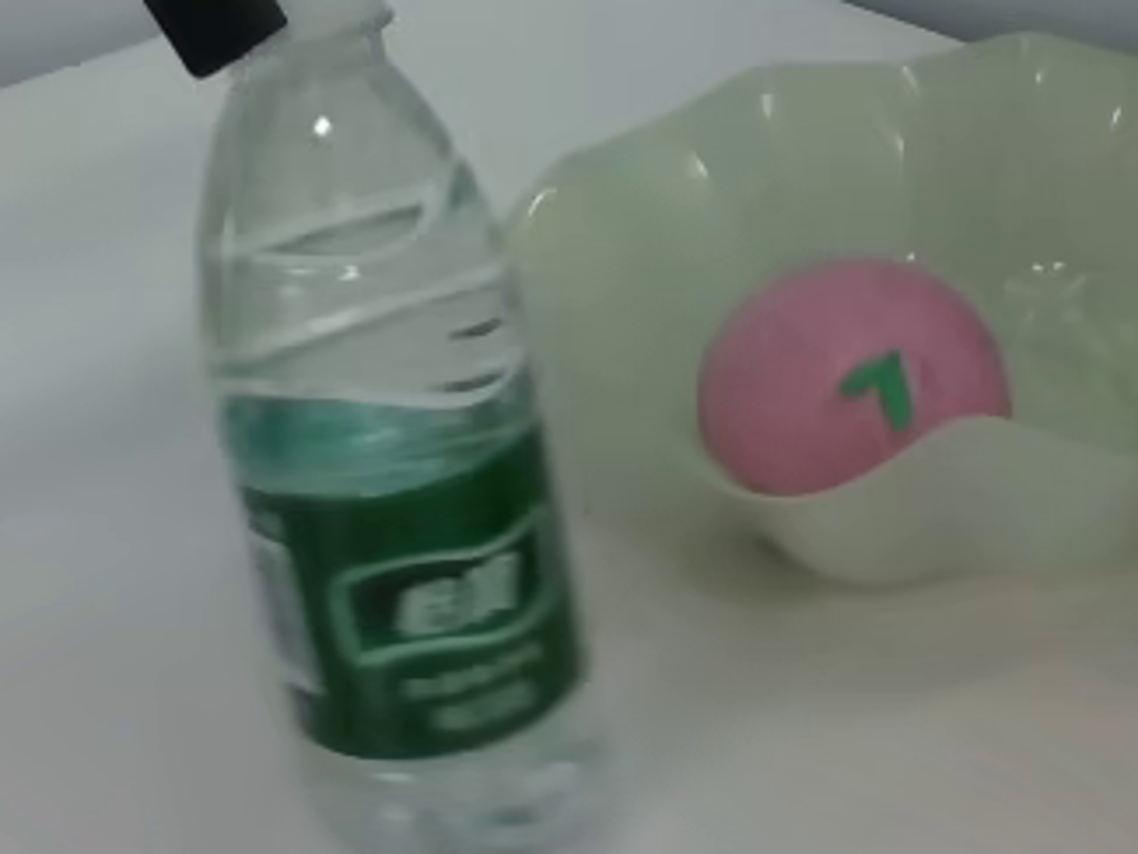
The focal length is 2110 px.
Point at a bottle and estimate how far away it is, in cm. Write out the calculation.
Pixel: (365, 323)
Edge pixels: (223, 425), (526, 365)
Size in pixels = sqrt((526 - 223)**2 + (425 - 365)**2) = 309 px
Real size ~ 5.4 cm
Distance = focal length * real size / size in pixels = 2110 * 5.4 / 309 = 36.9 cm
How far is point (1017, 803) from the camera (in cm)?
39.8
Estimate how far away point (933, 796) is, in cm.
40.4
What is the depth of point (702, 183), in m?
0.568
